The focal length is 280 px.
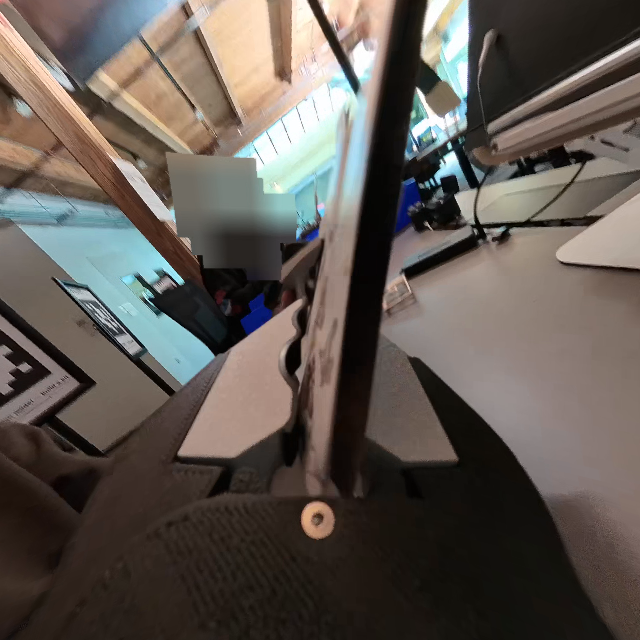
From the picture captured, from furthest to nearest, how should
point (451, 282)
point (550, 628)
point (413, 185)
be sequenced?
point (413, 185), point (451, 282), point (550, 628)

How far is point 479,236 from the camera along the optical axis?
460mm

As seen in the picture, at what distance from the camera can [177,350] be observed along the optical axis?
15.191 feet

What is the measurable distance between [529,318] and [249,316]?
1.788 feet

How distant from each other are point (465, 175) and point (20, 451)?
12.162 ft

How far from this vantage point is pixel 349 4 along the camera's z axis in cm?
467.1

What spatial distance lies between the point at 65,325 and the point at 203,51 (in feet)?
13.234

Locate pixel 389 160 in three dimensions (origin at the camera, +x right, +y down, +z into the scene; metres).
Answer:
(0.015, -0.033, 0.060)

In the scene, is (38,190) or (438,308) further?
(38,190)

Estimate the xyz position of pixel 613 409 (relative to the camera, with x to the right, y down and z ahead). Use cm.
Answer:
(17.3, 5.3, 16.5)

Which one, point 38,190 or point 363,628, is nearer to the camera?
point 363,628

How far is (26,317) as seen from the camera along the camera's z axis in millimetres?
3447

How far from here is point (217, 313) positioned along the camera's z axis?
1759 millimetres

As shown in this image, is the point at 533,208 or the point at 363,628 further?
the point at 533,208

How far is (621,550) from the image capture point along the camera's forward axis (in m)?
0.120

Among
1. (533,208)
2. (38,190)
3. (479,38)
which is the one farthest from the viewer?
(38,190)

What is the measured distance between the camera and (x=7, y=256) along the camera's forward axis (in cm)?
341.9

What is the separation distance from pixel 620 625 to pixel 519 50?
0.363m

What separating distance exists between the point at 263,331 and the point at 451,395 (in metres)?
0.067

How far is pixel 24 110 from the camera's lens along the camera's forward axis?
8.959 feet

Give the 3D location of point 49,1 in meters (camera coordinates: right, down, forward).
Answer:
(-1.567, -1.843, 1.679)

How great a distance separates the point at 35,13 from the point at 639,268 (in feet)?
9.751

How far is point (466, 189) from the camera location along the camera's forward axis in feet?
10.382
